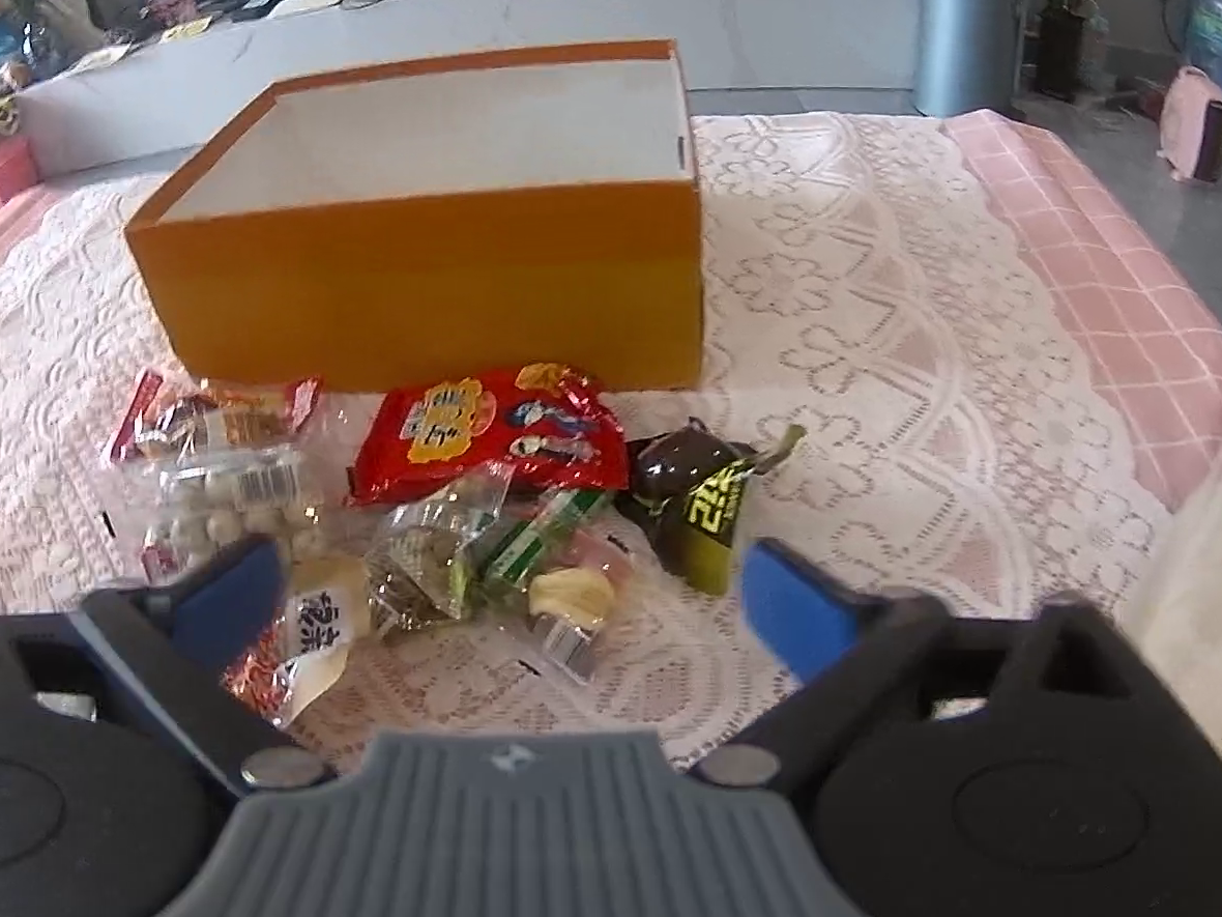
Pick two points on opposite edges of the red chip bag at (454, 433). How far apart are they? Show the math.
True size ≈ 11.9 cm
Opposite edges: (365, 439), (619, 424)
Size in the image = √((619 − 365)² + (439 − 424)²) = 254 px
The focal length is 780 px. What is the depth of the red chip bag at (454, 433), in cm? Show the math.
Depth = focal length × true size / size in the image = 780 × 11.9 / 254 = 36.5 cm
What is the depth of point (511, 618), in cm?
30.2
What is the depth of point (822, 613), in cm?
10.3
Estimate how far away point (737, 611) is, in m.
0.289
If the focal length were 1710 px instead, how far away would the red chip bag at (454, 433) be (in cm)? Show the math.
Depth = focal length × true size / size in the image = 1710 × 11.9 / 254 = 80.1 cm
